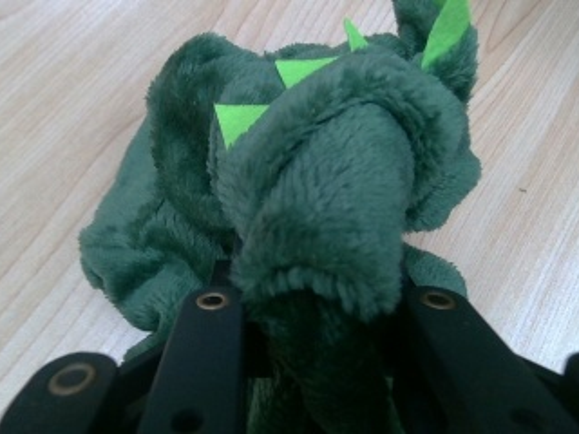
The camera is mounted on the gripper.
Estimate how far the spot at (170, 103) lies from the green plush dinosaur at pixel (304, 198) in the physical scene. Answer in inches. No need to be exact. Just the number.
2
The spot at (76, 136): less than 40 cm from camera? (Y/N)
Y.
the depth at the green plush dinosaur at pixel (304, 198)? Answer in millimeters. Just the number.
72
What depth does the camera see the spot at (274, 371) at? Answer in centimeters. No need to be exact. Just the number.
8
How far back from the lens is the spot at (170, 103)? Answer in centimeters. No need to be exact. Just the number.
10
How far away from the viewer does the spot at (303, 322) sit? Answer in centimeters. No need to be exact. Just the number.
7
